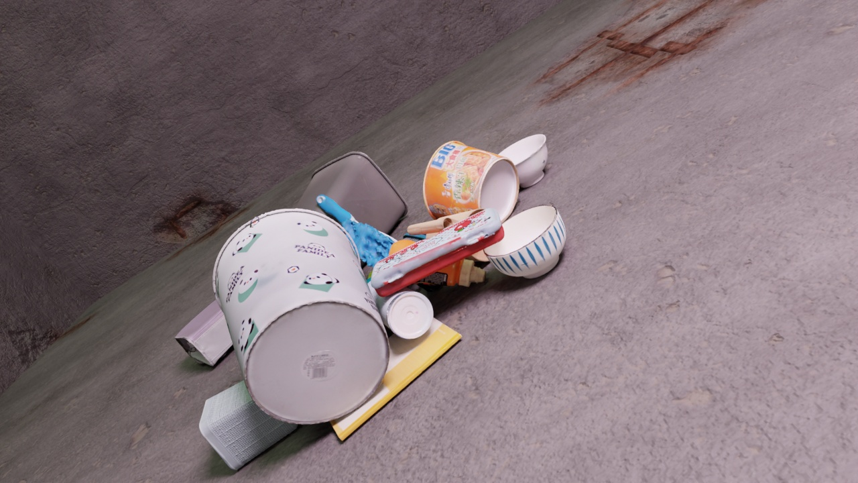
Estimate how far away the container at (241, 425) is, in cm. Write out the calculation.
Opposite edges: (231, 468), (295, 424)
Actual size across the line of sight ≈ 11.4 cm
Size in pixels = sqrt((295 - 231)^2 + (468 - 424)^2) = 78 px
Focal length ≈ 620 px
Depth = focal length * actual size / size in pixels = 620 * 11.4 / 78 = 90.6 cm
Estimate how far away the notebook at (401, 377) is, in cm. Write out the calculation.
Opposite edges: (332, 426), (447, 325)
Actual size across the line of sight ≈ 21.5 cm
Size in pixels = sqrt((447 - 332)^2 + (426 - 325)^2) = 153 px
Depth = focal length * actual size / size in pixels = 620 * 21.5 / 153 = 87.1 cm
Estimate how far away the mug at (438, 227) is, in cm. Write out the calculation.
Opposite edges: (407, 228), (487, 261)
Actual size across the line of sight ≈ 14.1 cm
Size in pixels = sqrt((487 - 407)^2 + (261 - 228)^2) = 87 px
Depth = focal length * actual size / size in pixels = 620 * 14.1 / 87 = 100.5 cm
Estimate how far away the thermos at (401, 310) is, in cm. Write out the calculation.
Opposite edges: (370, 282), (428, 330)
Actual size across the line of sight ≈ 11.7 cm
Size in pixels = sqrt((428 - 370)^2 + (330 - 282)^2) = 75 px
Depth = focal length * actual size / size in pixels = 620 * 11.7 / 75 = 96.7 cm
